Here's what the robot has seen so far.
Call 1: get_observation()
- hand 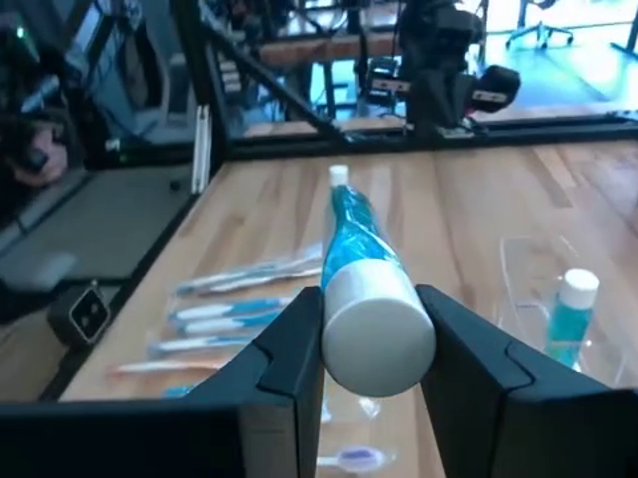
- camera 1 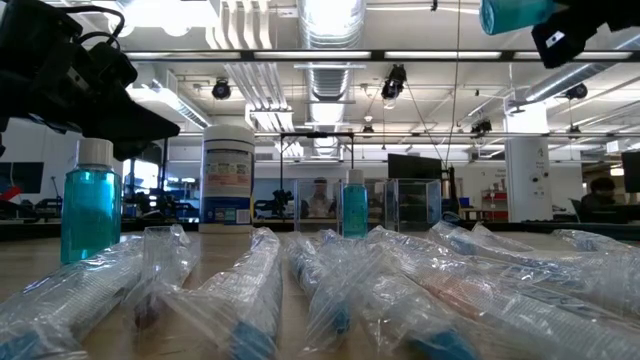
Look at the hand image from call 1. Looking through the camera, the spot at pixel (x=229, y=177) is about 28.8 in away.
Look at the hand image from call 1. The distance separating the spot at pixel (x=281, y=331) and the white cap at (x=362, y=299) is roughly 0.6 in.
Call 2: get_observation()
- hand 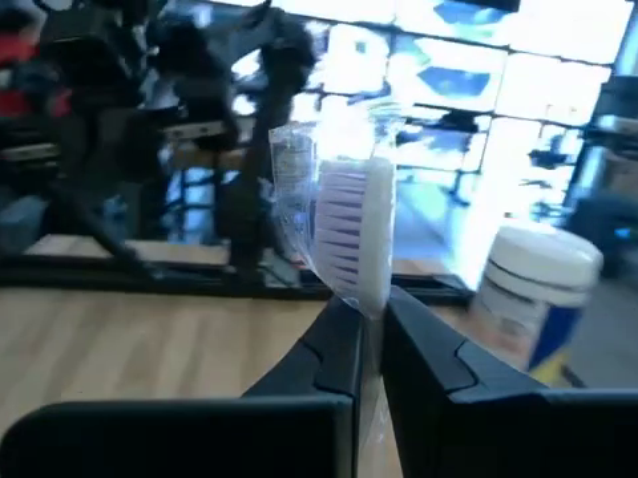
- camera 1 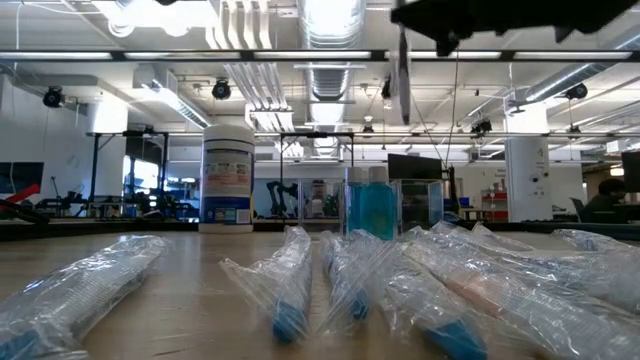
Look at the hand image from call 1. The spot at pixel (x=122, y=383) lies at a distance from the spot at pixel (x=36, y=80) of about 21.3 in.
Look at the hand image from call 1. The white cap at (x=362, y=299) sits 3.2 in from the camera.
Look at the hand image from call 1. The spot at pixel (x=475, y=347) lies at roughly 2.8 in from the camera.
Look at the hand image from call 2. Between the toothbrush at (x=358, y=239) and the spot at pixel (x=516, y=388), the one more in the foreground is the spot at pixel (x=516, y=388).
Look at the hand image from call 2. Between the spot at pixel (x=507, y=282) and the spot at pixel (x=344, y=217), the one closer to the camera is the spot at pixel (x=344, y=217).
